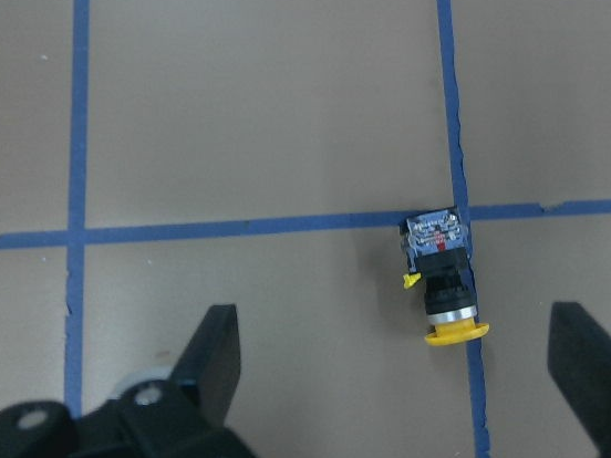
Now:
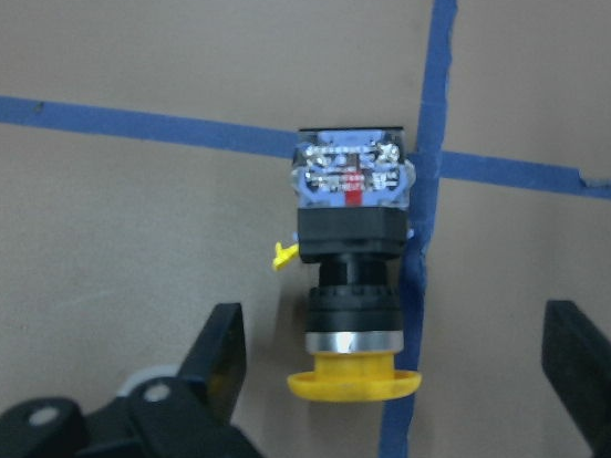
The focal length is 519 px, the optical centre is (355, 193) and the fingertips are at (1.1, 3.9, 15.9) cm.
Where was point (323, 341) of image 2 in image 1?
[438, 317]
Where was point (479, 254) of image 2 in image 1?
[498, 258]
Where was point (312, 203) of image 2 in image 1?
[422, 253]
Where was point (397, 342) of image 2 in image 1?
[474, 310]
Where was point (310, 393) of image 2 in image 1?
[436, 342]
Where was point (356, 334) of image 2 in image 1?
[455, 311]
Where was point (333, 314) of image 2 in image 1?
[443, 304]
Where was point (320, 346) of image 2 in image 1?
[437, 320]
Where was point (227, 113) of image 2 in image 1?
[351, 207]
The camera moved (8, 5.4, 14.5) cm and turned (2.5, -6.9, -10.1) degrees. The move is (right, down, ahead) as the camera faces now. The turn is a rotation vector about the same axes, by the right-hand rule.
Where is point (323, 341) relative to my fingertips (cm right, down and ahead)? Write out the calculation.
In image 1: (438, 317)
Lens distortion: small
Corrected for the turn = (438, 317) rotated by (-2.5, 6.9, 10.1) degrees = (479, 363)
Parallax in x = 479 - 323 = 156 px
Pixels from centre = 479 - 355 = 124 px
Depth = (focal length × move right - pixels from centre × move ahead) / parallax = (519 × 8 - 124 × 14.5) / 156 = (4152 - 1798) / 156 = 2354 / 156 = 15.1 cm
Right of the camera = (x - centre x) × depth / focal length = (323 - 355) × 15.1 / 519 = -0.9 cm
Down from the camera = (y - centre y) × depth / focal length = (341 - 193) × 15.1 / 519 = 4.3 cm
From the fingertips = (right, down, depth) - fingertips = (-0.9, 4.3, 15.1) - (1.1, 3.9, 15.9) = (-2.0, 0.4, -0.8) cm
Would closing now pinch that exact spot? maybe
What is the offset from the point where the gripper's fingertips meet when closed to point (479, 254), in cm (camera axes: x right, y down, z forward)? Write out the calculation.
In image 1: (498, 258)
Lens distortion: small
Corrected for the turn = (498, 258) rotated by (-2.5, 6.9, 10.1) degrees = (552, 315)
Parallax in x = 552 - 479 = 73 px
Pixels from centre = 552 - 355 = 197 px
Depth = (focal length × move right - pixels from centre × move ahead) / parallax = (519 × 8 - 197 × 14.5) / 73 = (4152 - 2856.5) / 73 = 1295.5 / 73 = 17.7 cm
Right of the camera = (x - centre x) × depth / focal length = (479 - 355) × 17.7 / 519 = 4.2 cm
Down from the camera = (y - centre y) × depth / focal length = (254 - 193) × 17.7 / 519 = 2.1 cm
From the fingertips = (right, down, depth) - fingertips = (4.2, 2.1, 17.7) - (1.1, 3.9, 15.9) = (3.1, -1.8, 1.8) cm
Would closing now pinch that exact spot? no
